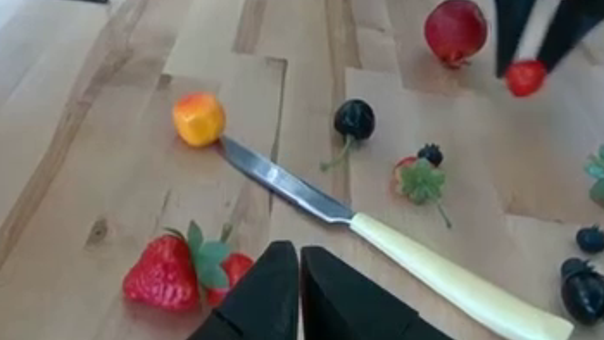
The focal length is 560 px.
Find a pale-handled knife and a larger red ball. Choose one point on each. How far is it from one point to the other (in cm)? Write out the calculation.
Pale-handled knife: at (522, 321), depth ≈ 24.3 cm
Larger red ball: at (456, 28), depth ≈ 42.5 cm
Offset in the image plane ≈ 17.9 cm
Depth offset = 42.5 - 24.3 = 18.2 cm
Total distance = √(offset in the image plane² + depth offset²) = √(17.9² + 18.2²) = 25.5 cm
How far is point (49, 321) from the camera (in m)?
0.235
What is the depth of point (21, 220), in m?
0.277
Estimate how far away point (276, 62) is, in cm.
42.2
